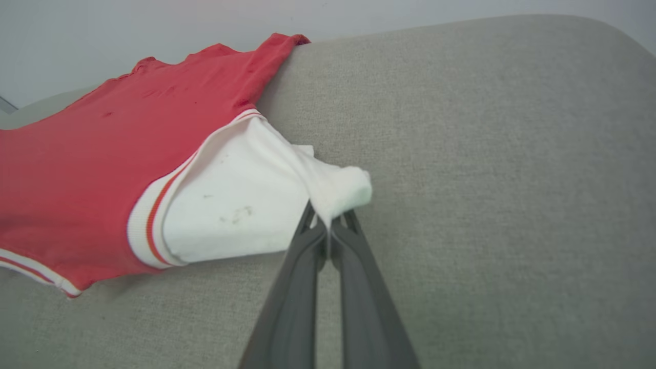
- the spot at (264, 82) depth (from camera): 0.28 m
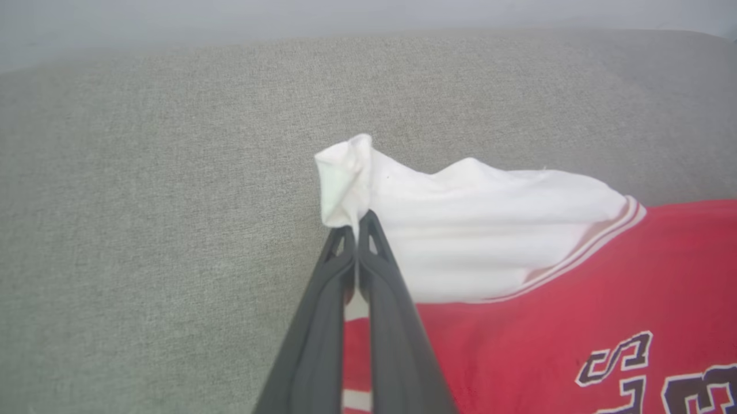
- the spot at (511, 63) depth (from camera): 0.29 m
